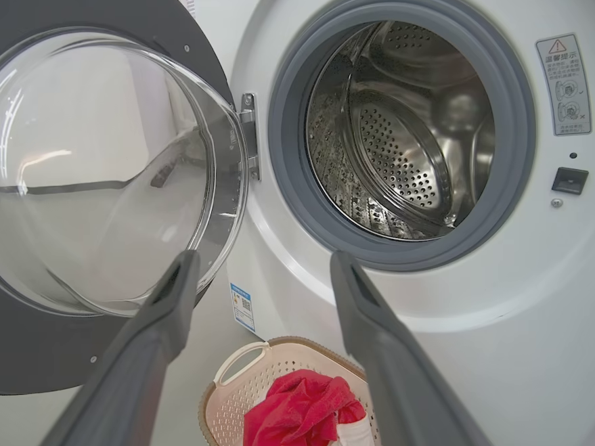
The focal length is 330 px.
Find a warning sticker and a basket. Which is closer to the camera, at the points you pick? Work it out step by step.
Warning sticker: at (560, 48), depth ≈ 25.9 cm
Basket: at (289, 352), depth ≈ 56.7 cm
Depths: 25.9 < 56.7
Closer to the camera: warning sticker
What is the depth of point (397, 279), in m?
0.452
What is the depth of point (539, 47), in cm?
26.8
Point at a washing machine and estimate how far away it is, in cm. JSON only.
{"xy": [409, 116], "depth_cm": 69.4}
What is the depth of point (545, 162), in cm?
29.4
